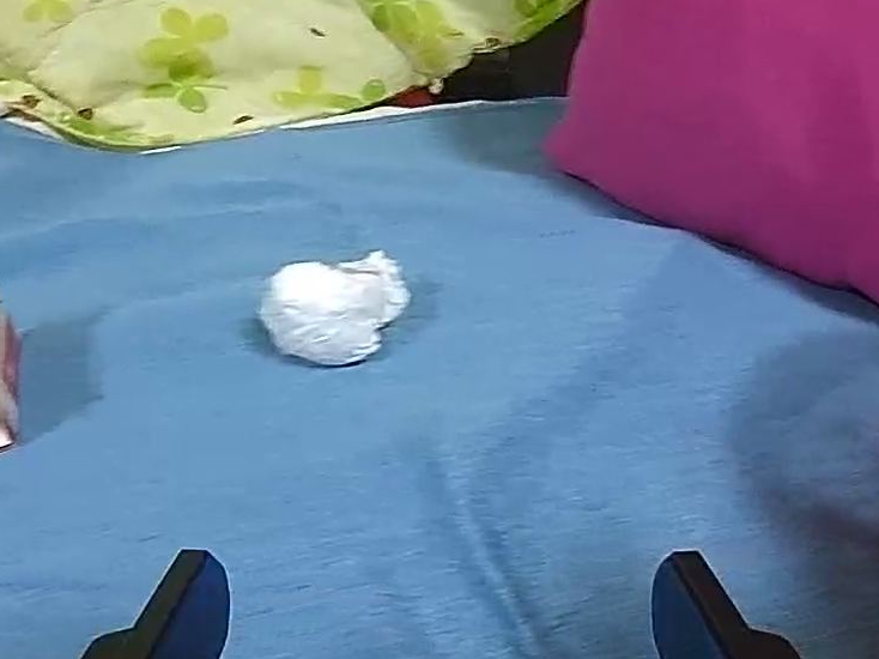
### the crumpled white paper broader than 20 millimetres
True or false?
True

### Give a pixel on the pink pillow, and its distance along the optical axis in mm.
(853, 53), 332 millimetres

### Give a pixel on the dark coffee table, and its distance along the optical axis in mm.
Dark coffee table not found

